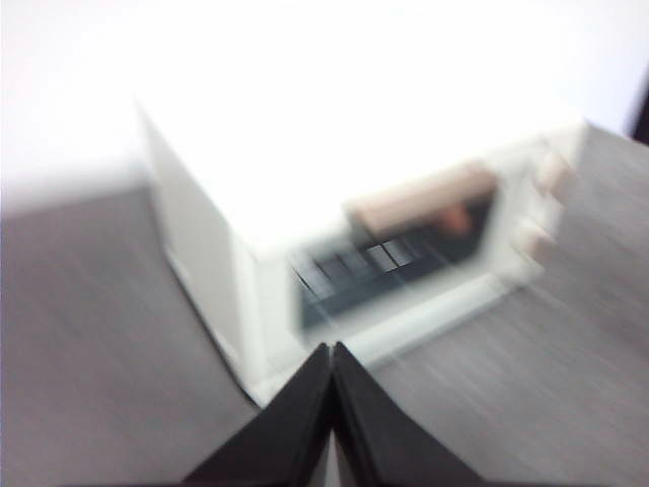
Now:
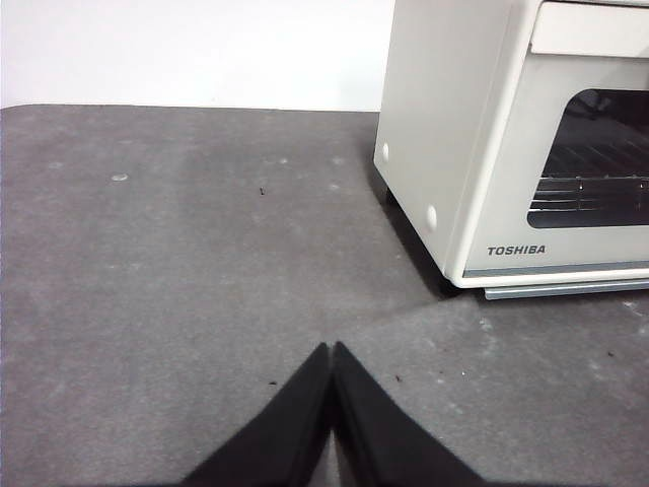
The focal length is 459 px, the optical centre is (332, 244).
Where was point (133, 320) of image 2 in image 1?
out of view
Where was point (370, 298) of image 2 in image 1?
[190, 425]
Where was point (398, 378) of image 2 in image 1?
out of view
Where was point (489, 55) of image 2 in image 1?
[223, 254]
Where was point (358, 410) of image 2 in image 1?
on the gripper
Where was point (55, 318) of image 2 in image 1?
out of view
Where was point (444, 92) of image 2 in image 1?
[205, 255]
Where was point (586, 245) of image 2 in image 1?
[344, 336]
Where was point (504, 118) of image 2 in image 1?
[247, 297]
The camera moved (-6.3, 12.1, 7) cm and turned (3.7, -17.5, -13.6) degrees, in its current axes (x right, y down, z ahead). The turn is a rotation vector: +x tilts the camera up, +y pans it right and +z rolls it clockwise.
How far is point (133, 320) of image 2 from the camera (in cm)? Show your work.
Match in image 1: out of view, so can't triangulate
Depth ≈ 29.7 cm
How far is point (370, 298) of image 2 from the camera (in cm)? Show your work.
Match in image 1: (190, 425)
Lens distortion: small
Without the rotation = (190, 425) rotated by (-3.7, 17.5, 13.6) degrees = (291, 427)
Shift in y = 427 - 298 = 129 px
Pixels from centre = 427 - 244 = 183 px
Depth = (focal length × move down - pixels from centre × move ahead) / shift = (459 × 12.1 - 183 × 7) / 129 = (5553.9 - 1281) / 129 = 4272.9 / 129 = 33.1 cm
